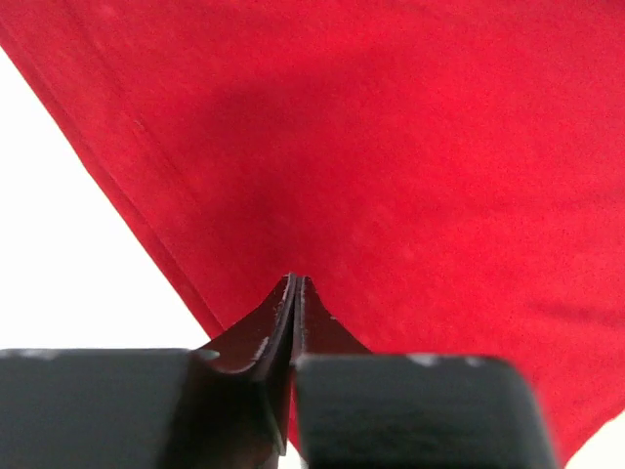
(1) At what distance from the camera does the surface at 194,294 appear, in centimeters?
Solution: 18 cm.
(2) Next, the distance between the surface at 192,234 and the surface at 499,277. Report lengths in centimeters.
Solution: 19 cm.
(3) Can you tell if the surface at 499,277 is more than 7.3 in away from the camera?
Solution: Yes.
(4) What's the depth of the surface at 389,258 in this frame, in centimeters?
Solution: 21 cm.
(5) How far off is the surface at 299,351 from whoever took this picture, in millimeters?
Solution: 78 mm.
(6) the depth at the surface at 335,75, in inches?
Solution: 7 in.
